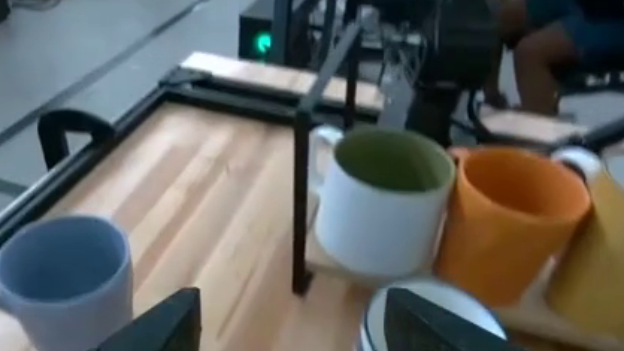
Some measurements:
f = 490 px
For the blue-grey coffee mug near (54, 280), the stationary target, which direction must the orange mug near (523, 197) be moved horizontally in the image?
a) left
b) right
Answer: a) left
Quick one: in the image, is the blue-grey coffee mug near (54, 280) down or up from the orange mug near (523, 197)?
a) up
b) down
Answer: b) down
